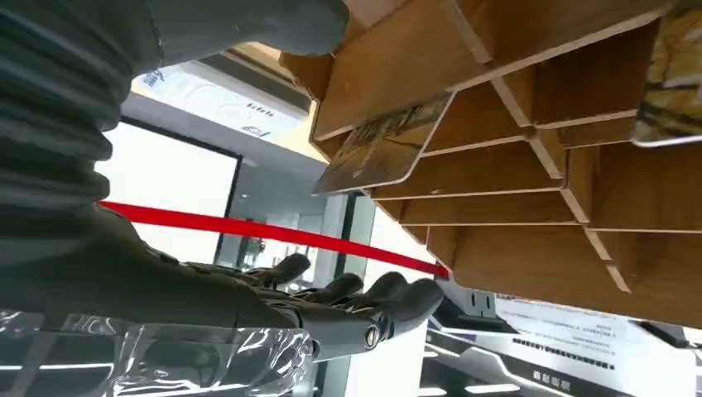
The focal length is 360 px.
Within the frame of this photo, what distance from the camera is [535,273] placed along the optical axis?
199 mm

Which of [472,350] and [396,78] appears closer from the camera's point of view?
[396,78]

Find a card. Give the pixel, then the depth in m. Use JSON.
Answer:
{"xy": [383, 154], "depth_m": 0.124}

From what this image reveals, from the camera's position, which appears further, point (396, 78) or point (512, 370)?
point (512, 370)

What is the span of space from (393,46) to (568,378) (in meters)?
7.590

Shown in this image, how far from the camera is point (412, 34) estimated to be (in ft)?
0.481

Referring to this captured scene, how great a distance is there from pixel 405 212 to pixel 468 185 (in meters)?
0.061

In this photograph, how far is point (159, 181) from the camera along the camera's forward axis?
10.189ft

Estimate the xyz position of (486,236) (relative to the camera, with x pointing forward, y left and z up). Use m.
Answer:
(0.228, -0.086, -0.023)

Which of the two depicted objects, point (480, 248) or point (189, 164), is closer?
point (480, 248)

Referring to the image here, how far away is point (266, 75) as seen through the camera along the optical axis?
11.17 inches

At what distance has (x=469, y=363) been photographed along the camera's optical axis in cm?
771.4

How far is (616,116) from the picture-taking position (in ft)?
0.325

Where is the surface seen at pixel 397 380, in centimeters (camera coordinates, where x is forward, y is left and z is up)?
(367.0, -47.6, -184.5)

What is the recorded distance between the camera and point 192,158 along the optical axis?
3.258 m

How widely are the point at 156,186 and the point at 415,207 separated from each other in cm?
336.1

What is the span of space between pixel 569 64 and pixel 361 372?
3778 mm

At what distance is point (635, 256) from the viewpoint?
165 millimetres
